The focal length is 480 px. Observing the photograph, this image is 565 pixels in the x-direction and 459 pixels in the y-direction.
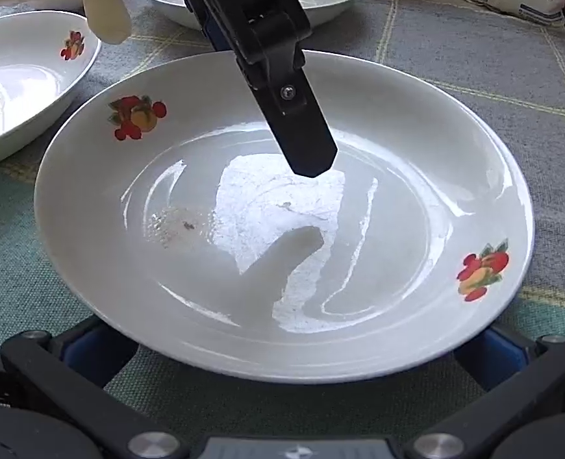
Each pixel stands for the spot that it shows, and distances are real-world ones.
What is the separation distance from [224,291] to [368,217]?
5.9 centimetres

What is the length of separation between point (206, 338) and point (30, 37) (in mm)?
275

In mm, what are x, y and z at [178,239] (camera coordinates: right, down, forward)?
(-36, 4, 166)

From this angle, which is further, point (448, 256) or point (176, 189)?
point (176, 189)

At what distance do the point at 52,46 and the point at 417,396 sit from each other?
30.1 centimetres

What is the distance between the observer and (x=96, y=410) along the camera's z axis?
0.07 m

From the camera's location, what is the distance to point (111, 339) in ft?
0.38

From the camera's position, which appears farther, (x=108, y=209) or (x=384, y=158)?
(x=384, y=158)

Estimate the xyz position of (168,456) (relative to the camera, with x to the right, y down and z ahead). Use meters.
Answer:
(-0.015, 0.030, 0.057)

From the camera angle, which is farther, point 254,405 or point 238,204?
point 238,204

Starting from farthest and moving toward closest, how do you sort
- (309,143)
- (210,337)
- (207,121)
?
(207,121) → (309,143) → (210,337)

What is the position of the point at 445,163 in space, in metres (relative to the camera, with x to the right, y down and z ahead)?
(0.063, -0.025, 0.180)

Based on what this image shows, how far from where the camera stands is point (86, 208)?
0.15 meters

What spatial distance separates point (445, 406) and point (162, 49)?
0.919 feet

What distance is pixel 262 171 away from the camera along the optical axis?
191 millimetres

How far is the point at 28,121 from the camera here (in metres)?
0.20

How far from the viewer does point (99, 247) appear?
14.7 centimetres

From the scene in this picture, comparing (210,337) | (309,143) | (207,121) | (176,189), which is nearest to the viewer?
(210,337)

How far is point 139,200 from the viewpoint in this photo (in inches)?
6.91

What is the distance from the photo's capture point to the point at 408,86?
19.3 centimetres

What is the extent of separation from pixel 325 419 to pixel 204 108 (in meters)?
0.14

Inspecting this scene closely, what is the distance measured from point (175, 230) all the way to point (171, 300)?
0.103 feet

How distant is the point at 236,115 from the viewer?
0.680 feet
